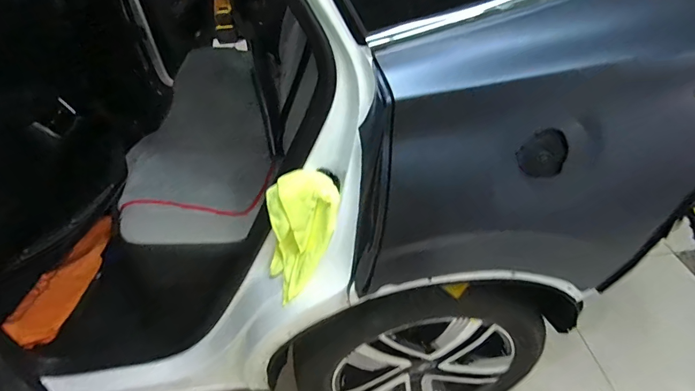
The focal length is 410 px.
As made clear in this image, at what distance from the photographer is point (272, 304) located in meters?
0.911

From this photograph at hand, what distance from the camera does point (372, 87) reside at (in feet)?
2.209

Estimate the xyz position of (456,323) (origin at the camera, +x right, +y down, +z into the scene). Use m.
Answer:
(0.284, 0.333, 1.061)

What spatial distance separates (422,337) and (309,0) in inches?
34.50

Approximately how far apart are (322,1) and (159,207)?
2.466ft

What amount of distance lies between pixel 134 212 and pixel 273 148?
1.678 ft

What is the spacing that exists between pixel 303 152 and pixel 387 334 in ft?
1.759

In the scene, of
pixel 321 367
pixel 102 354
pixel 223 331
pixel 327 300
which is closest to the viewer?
pixel 327 300

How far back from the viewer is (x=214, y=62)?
1.840m

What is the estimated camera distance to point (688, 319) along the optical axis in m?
1.579

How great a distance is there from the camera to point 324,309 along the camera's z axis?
84.9cm

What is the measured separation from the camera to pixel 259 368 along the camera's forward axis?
105.2 centimetres

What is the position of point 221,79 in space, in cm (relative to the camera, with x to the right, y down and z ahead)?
(-52.8, -49.0, 171.3)

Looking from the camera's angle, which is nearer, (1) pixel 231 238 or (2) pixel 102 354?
(1) pixel 231 238

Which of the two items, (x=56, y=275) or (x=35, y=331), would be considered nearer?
(x=35, y=331)

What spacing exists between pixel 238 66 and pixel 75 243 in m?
0.981

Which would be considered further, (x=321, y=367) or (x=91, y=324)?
(x=91, y=324)

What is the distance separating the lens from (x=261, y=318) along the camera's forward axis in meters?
0.946

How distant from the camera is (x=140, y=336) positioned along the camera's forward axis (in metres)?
1.365

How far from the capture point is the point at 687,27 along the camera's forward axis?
0.959m

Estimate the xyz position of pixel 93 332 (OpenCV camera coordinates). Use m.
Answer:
(-0.823, 0.444, 1.322)

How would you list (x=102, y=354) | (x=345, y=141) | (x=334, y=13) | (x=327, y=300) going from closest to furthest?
1. (x=334, y=13)
2. (x=345, y=141)
3. (x=327, y=300)
4. (x=102, y=354)

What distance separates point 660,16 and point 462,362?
40.24 inches
